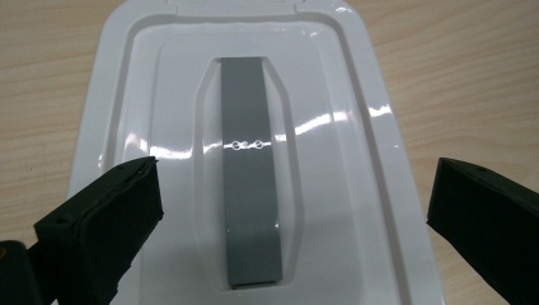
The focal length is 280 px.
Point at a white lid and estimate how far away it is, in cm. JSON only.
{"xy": [254, 127], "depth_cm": 14.6}
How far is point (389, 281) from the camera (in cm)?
13.4
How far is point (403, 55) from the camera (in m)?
0.19
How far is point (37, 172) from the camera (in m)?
0.14
